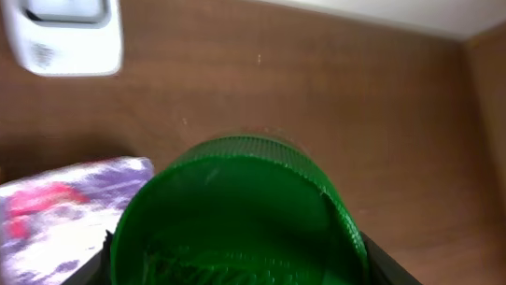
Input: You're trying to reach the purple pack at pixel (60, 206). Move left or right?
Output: Left.
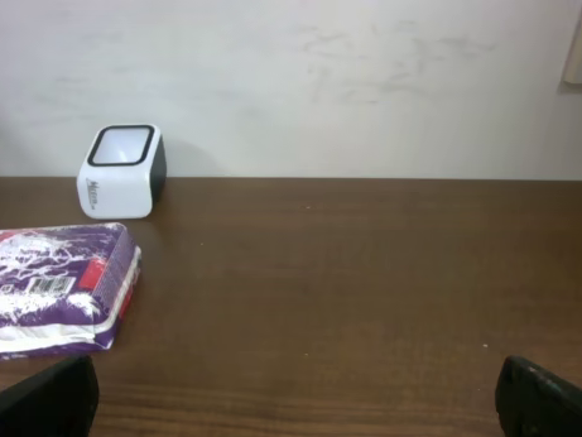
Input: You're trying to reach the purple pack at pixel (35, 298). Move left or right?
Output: Left.
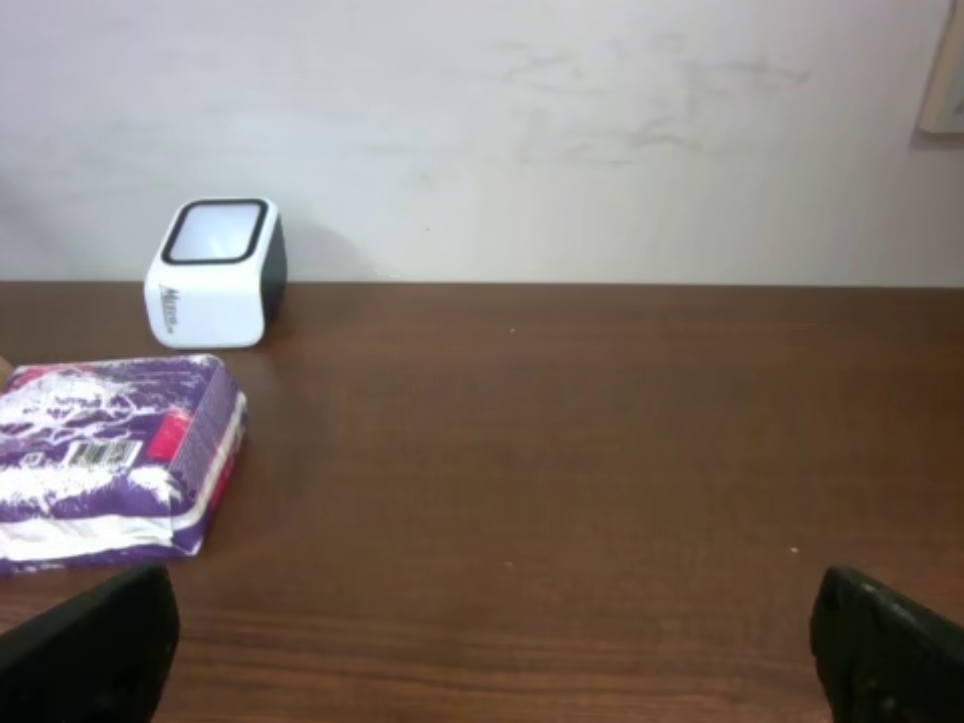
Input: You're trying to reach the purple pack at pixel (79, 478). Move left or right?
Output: Left.
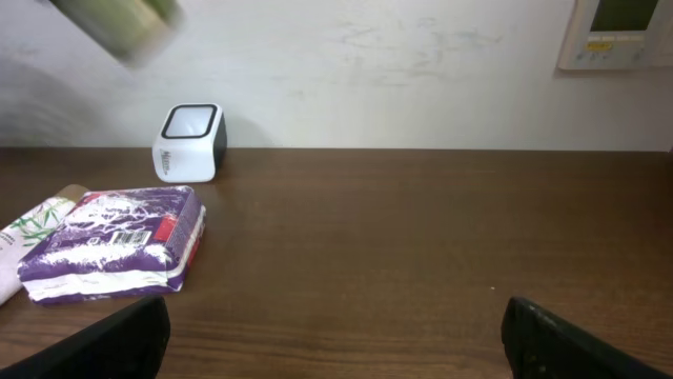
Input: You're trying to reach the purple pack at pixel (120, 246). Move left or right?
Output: Left.
